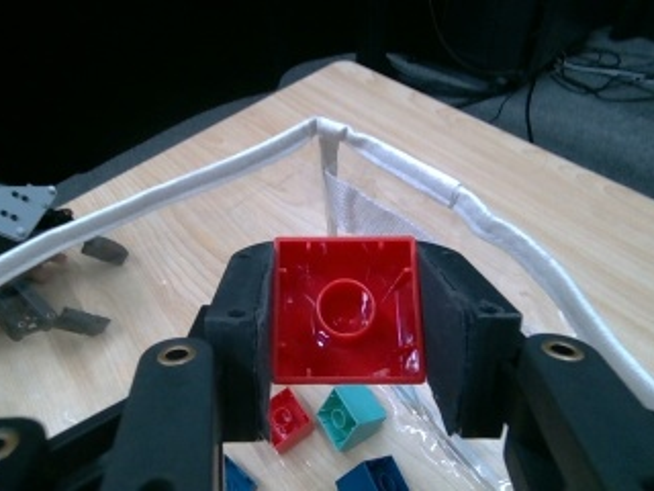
The small red brick seen at (289, 420) lies at a distance from the teal brick seen at (350, 416) of about 43 mm.
From the viewpoint of this photo, point (612, 279) is 389 mm away.
Point (612, 279) lies at a distance from point (35, 260) of about 422 mm.
A straight line from point (469, 33) to point (297, 432) would be 1638 mm long.
Straight-line distance, point (41, 340) to point (393, 219): 345 mm.
Depth comparison of point (193, 166) and the teal brick seen at (350, 416): the farther is point (193, 166).
Seen from the camera, the small red brick seen at (289, 420) lies at a depth of 307 mm.
